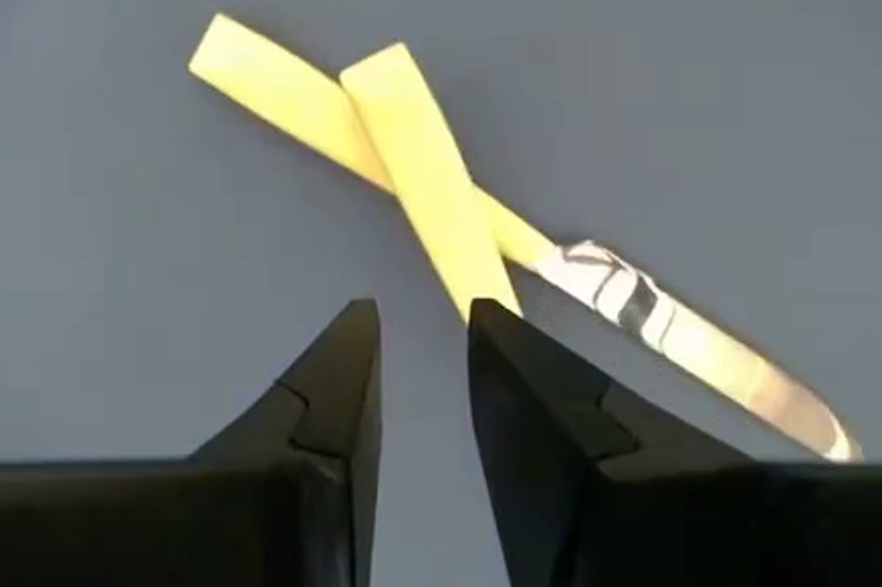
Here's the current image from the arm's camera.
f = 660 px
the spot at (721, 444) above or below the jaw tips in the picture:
below
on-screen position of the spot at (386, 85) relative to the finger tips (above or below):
above
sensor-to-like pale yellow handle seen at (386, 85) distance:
16 cm
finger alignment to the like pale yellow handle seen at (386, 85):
left by 0 cm, up by 3 cm
